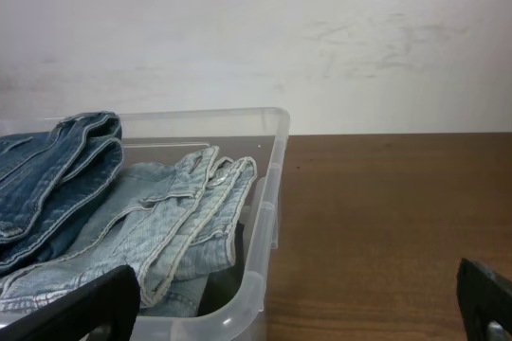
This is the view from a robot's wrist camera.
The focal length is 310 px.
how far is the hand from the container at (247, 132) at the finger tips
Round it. The container at (247, 132) is located 29 cm from the end effector's fingertips.
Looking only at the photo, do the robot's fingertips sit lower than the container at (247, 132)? Yes.
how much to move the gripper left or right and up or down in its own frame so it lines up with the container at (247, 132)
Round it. The alignment correction needed for the container at (247, 132) in the gripper frame is 5 cm to the left and 4 cm down.
